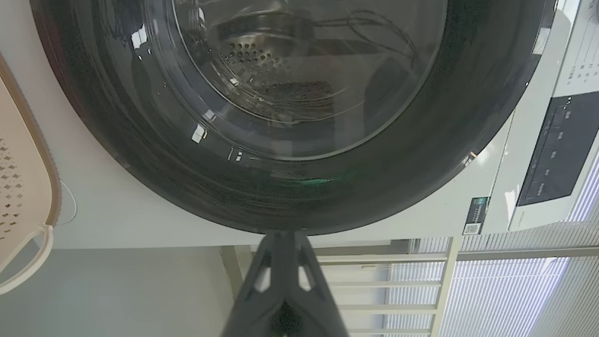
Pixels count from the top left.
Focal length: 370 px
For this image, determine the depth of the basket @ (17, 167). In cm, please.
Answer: roughly 44.1 cm
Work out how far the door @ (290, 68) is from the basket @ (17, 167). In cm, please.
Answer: roughly 36.2 cm
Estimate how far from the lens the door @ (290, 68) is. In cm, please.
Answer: roughly 43.5 cm
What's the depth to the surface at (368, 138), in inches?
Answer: roughly 17.2 in
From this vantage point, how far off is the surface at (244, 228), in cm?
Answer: roughly 45.1 cm
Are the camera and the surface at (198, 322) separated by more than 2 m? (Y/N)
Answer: N
